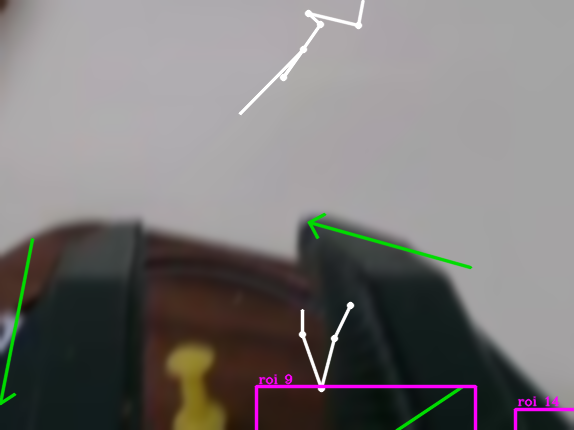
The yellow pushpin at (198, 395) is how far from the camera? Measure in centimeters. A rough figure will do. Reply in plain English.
The depth of the yellow pushpin at (198, 395) is 14 cm.

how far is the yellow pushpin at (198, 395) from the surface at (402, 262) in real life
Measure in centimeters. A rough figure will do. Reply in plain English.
Measured point to point, the surface at (402, 262) and the yellow pushpin at (198, 395) are 6 cm apart.

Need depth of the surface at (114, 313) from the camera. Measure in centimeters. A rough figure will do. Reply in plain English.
The range from the camera to the surface at (114, 313) is 7 cm.

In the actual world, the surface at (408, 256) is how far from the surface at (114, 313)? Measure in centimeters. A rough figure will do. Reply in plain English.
The vector from the surface at (408, 256) to the surface at (114, 313) has a length of 3 cm.

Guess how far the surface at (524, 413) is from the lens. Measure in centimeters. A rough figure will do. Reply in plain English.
The photo places the surface at (524, 413) at a depth of 7 cm.

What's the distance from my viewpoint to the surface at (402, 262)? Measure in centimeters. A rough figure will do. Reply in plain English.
By my estimate, the surface at (402, 262) is 8 cm from the camera.

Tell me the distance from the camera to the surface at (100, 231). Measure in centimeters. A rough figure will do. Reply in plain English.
The range from the camera to the surface at (100, 231) is 9 cm.

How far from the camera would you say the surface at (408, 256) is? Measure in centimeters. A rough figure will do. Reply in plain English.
Along the camera's viewing axis, the surface at (408, 256) is 9 cm out.

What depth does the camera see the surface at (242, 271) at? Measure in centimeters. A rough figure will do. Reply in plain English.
The surface at (242, 271) appears at a camera distance of 16 cm.

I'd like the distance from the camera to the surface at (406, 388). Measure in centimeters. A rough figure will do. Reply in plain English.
Along the camera's viewing axis, the surface at (406, 388) is 7 cm out.

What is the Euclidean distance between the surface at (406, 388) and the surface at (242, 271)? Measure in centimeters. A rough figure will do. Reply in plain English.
The distance from the surface at (406, 388) to the surface at (242, 271) is 9 cm.

